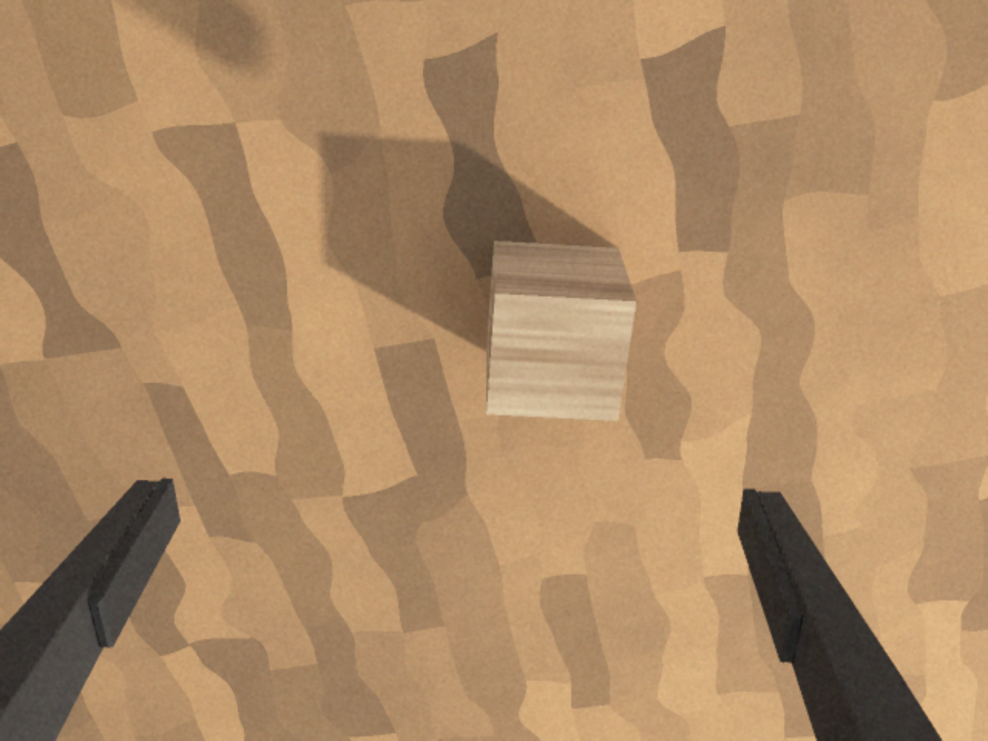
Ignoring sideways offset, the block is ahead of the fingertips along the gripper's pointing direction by 1.6 inches.
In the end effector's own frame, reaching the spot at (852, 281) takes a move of 3.5 inches to the right, 0.5 inches up and 2.8 inches forward.
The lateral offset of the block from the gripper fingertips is 0.7 inches to the right.
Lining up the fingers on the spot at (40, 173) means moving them 3.7 inches to the left and 1.6 inches up.
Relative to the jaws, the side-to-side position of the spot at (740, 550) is 2.8 inches to the right.
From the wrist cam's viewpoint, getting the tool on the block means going up.
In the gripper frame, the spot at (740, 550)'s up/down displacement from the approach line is 2.6 inches down.
